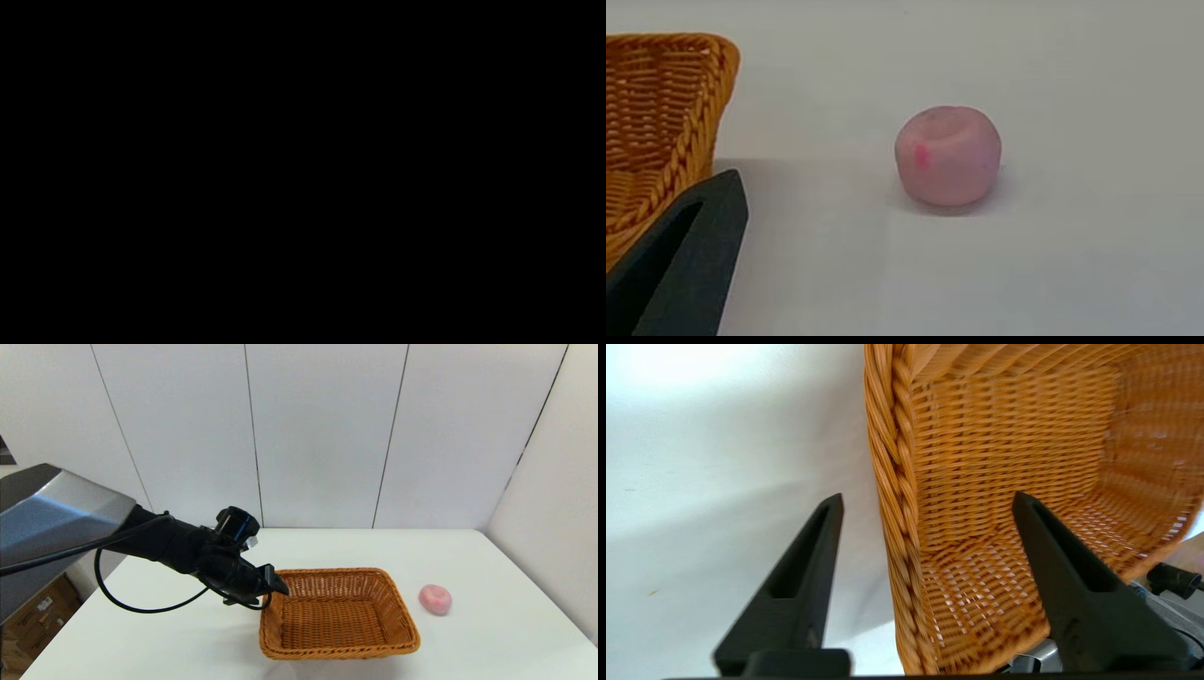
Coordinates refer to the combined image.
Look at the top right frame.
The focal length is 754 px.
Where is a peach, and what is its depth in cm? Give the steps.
Position in the image: (948, 157)
Edge pixels: (896, 159), (1001, 159)
Span in the image = 1001 - 896 = 105 px
True span ≈ 5.8 cm
Depth = focal length × true span / span in the image = 754 × 5.8 / 105 = 41.6 cm
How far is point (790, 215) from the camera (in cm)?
43.5
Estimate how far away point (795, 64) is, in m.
0.581
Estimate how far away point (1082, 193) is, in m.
0.443
